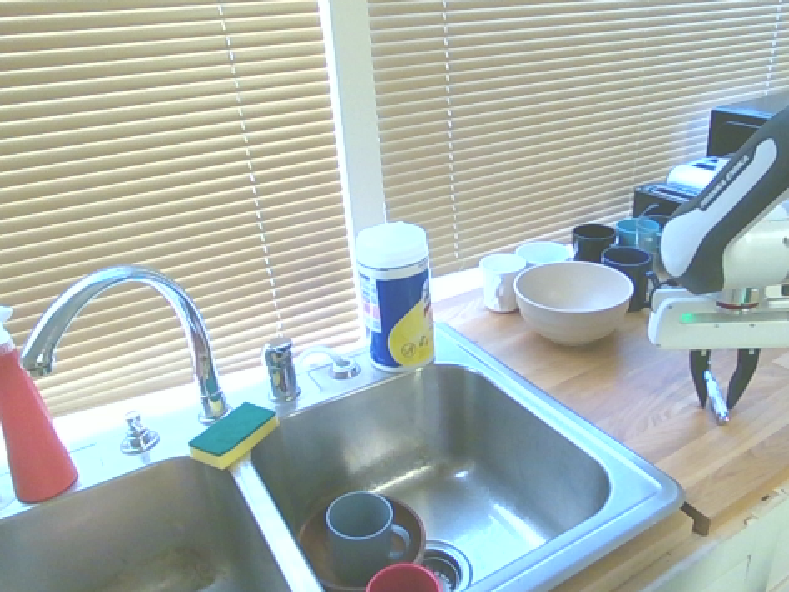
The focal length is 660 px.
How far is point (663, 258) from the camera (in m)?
0.720
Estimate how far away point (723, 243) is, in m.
0.646
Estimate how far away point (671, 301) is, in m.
0.831
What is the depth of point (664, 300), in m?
0.835
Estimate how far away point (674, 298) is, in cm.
83.1
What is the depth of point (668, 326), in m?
0.844
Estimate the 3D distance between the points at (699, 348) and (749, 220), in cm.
29.2
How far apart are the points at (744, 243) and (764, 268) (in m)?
0.036
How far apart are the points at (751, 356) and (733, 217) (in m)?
0.327
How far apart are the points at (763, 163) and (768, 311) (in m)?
0.326
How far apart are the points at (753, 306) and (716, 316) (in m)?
0.044
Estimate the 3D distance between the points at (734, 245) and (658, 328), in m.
0.218
